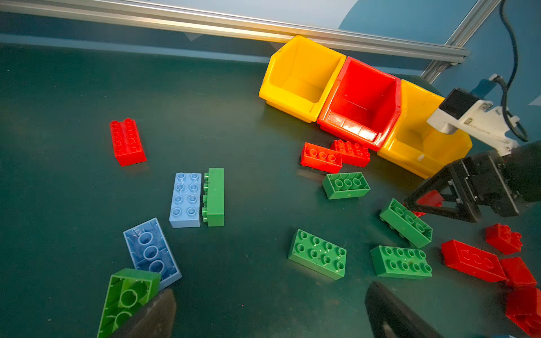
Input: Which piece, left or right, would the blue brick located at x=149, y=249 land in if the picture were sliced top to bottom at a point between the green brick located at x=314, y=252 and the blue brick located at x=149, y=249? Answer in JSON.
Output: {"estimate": "left"}
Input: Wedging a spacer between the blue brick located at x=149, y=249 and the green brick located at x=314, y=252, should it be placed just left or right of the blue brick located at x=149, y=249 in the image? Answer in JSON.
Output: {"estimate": "right"}
